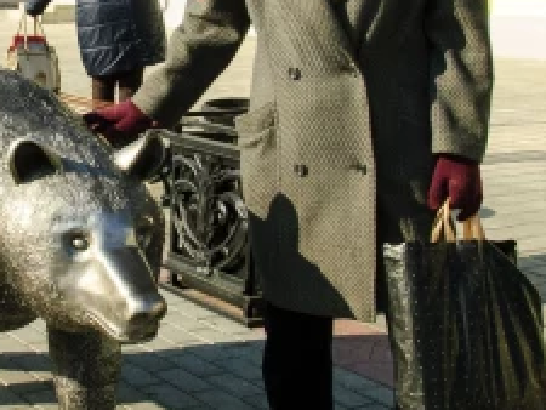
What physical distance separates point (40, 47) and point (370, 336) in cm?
372

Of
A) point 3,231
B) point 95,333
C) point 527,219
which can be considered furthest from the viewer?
point 527,219

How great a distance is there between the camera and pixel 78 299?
2.88 meters

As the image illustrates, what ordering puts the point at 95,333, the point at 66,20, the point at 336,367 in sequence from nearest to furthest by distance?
the point at 95,333
the point at 336,367
the point at 66,20

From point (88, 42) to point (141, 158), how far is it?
4245 millimetres

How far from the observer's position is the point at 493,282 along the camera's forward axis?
3015 mm

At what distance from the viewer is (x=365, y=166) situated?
3159 millimetres

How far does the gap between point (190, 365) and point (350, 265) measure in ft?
5.79

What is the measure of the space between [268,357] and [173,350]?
1.57 metres

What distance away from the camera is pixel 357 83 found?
124 inches

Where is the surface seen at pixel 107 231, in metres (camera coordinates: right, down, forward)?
(-0.37, 0.06, 2.89)

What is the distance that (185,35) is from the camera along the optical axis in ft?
11.4

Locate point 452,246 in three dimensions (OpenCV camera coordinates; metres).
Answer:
(0.40, 0.09, 2.99)

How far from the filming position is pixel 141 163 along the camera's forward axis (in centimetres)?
307

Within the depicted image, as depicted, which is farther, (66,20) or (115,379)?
(66,20)

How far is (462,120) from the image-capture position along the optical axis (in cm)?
304

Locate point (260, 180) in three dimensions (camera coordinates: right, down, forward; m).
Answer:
(-0.03, -0.06, 3.36)

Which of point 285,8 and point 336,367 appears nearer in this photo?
point 285,8

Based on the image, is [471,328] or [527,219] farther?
[527,219]

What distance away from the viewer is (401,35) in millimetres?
3160

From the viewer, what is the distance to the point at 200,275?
18.2 ft

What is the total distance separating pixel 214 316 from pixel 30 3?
269 cm

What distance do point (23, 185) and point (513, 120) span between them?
28.4 ft
